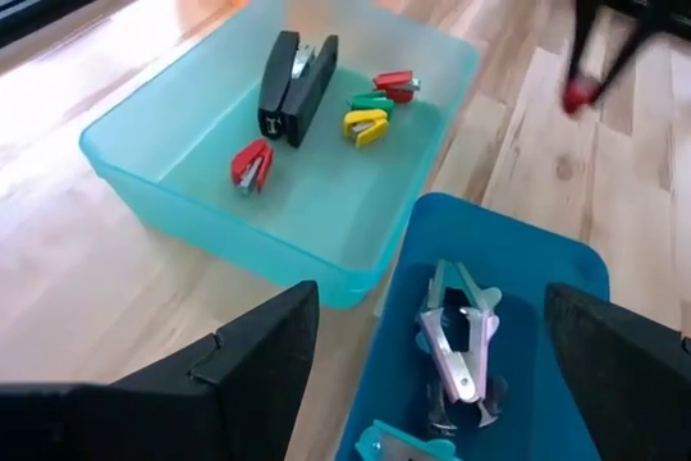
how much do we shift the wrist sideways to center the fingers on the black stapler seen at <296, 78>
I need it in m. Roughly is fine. 0.09 meters to the left
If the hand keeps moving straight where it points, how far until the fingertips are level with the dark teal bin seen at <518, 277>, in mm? 171 millimeters
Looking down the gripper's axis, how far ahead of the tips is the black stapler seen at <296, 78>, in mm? 280 millimeters
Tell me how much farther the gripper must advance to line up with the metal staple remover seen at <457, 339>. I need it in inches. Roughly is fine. 5 inches
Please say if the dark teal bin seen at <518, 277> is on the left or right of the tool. right
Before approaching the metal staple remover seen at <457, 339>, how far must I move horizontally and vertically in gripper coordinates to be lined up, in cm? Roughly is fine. 3 centimeters to the right, 9 centimeters down
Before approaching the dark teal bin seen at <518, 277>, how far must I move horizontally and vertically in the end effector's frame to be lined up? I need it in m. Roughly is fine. 0.08 meters to the right, 0.07 meters down
